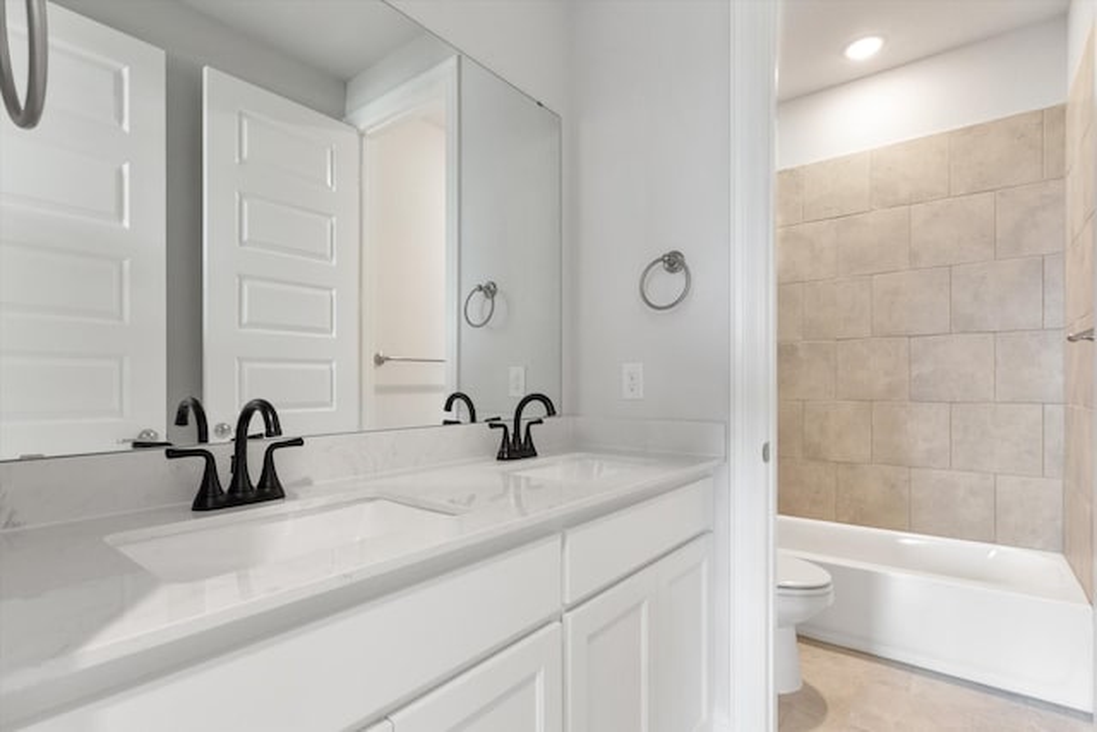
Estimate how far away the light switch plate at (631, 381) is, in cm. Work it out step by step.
Edges: (633, 362), (633, 399)
Actual size ≈ 11.3 cm
Size in pixels = 399 - 362 = 37 px
Focal length ≈ 550 px
Distance from the camera = focal length · actual size / size in pixels = 550 · 11.3 / 37 = 168.0 cm
